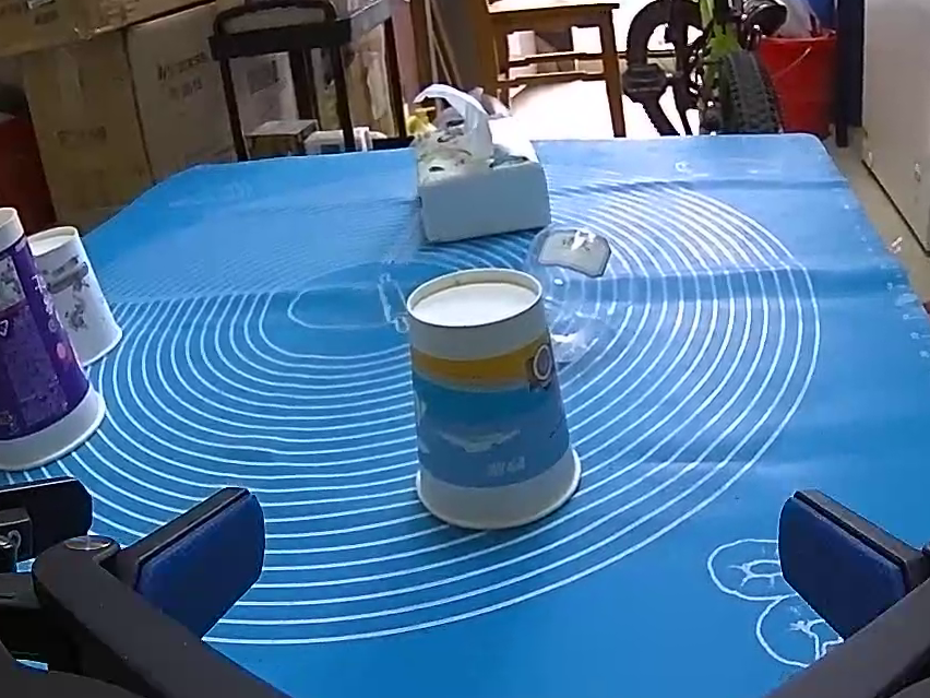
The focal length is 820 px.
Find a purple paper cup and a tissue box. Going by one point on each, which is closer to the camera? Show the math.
Purple paper cup: pixel (35, 407), depth ≈ 35.5 cm
Tissue box: pixel (490, 200), depth ≈ 56.1 cm
Compare the depths: 35.5 < 56.1
Answer: purple paper cup
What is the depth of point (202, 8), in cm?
102.6
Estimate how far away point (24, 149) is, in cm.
103.9
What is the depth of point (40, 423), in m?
0.358
